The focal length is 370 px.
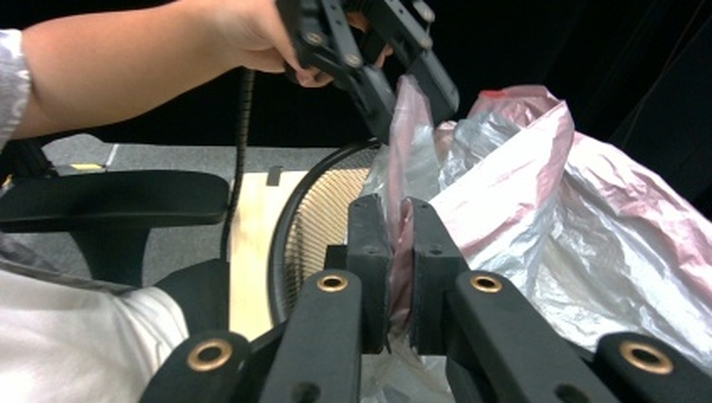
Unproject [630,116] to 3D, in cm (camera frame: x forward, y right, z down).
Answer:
(145.4, 110.4, -33.9)

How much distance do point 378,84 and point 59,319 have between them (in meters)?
0.34

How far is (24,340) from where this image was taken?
26.6cm

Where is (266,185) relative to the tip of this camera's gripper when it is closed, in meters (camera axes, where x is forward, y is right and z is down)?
(0.485, -0.155, -0.032)

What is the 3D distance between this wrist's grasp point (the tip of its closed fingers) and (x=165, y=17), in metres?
0.30

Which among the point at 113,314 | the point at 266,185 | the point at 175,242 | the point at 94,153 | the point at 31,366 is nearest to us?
the point at 31,366

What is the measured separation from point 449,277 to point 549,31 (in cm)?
166.1

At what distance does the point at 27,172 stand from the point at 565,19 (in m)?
1.93

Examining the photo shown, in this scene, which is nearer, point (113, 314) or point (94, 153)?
point (113, 314)

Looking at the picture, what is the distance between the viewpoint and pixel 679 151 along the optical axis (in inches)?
55.12

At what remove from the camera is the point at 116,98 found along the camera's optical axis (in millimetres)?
349

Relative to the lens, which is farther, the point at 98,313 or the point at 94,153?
the point at 94,153

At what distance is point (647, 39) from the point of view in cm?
132.1

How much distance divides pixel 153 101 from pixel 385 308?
372 mm

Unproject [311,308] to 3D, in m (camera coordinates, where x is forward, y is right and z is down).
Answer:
(0.063, -0.008, 0.018)

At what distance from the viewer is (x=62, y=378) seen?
10.89 inches

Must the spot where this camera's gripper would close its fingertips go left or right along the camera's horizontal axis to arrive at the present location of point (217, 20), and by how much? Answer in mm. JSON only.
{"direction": "left", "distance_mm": 117}

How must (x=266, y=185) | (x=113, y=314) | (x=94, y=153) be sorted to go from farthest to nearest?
(x=94, y=153)
(x=266, y=185)
(x=113, y=314)

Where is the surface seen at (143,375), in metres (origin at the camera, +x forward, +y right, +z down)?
(0.350, -0.205, 0.169)

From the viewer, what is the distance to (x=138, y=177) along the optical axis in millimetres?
473

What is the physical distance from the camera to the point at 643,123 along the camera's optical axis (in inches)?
56.86

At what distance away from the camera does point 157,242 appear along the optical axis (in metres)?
1.24

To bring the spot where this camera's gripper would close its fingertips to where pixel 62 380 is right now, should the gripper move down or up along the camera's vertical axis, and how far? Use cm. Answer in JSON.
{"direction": "down", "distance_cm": 13.0}

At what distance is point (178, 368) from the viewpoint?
5.1 centimetres

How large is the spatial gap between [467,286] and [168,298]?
0.50 metres

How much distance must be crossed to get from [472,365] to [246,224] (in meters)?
0.50

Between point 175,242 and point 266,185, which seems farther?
point 175,242
